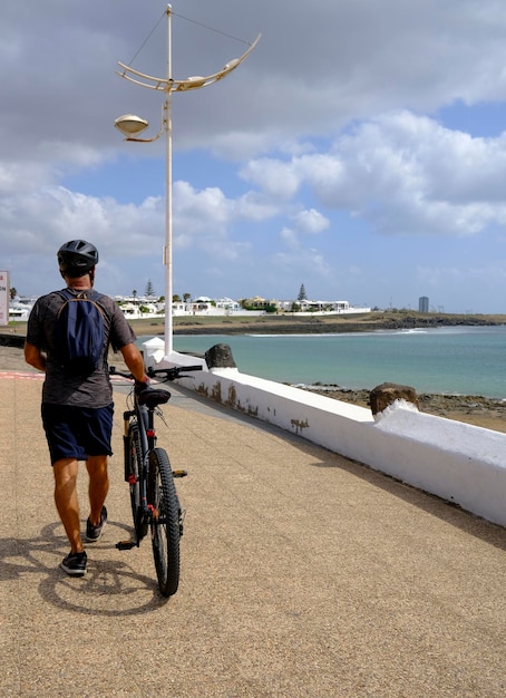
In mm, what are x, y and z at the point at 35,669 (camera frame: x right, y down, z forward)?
(-890, 1309, 2910)

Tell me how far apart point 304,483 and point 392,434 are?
3.50 feet

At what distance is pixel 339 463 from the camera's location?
7.59 metres

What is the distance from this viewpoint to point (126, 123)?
14.9 m

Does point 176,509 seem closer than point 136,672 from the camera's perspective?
No

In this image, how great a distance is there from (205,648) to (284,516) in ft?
7.49

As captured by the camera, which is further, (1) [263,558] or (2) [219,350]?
(2) [219,350]

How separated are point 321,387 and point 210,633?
2702cm

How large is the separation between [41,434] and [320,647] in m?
5.86

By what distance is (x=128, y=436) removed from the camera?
14.8ft

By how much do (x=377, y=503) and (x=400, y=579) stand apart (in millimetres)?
1795

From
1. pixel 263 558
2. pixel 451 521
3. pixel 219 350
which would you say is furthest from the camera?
pixel 219 350

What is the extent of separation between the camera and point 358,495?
618cm

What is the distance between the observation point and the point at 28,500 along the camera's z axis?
5.48 metres

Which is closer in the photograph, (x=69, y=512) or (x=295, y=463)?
(x=69, y=512)

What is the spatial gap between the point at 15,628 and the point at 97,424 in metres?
1.10

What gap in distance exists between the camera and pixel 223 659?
10.0 ft

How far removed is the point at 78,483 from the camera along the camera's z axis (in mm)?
6203

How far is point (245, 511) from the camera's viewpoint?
18.1 ft

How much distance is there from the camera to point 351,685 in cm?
289

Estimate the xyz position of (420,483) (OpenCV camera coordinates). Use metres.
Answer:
(1.52, 1.22, 6.46)

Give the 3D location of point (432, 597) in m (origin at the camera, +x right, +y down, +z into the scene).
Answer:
(0.99, 1.36, 3.91)

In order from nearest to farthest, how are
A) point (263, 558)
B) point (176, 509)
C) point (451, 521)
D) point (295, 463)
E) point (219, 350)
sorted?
1. point (176, 509)
2. point (263, 558)
3. point (451, 521)
4. point (295, 463)
5. point (219, 350)
